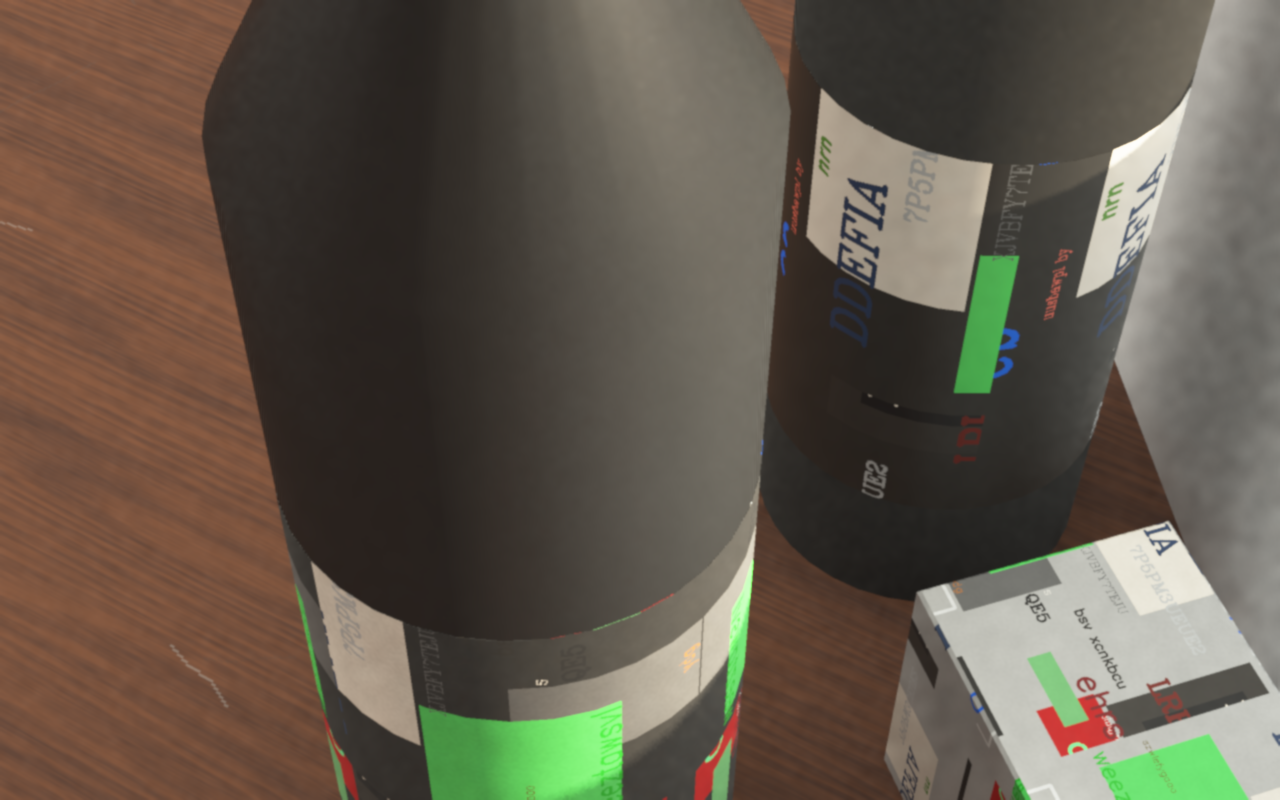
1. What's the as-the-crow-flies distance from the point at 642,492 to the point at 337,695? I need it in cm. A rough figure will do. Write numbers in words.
Nine centimetres
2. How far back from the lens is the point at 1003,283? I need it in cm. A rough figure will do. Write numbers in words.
Forty-three centimetres
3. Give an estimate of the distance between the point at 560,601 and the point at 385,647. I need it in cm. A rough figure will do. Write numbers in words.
Four centimetres
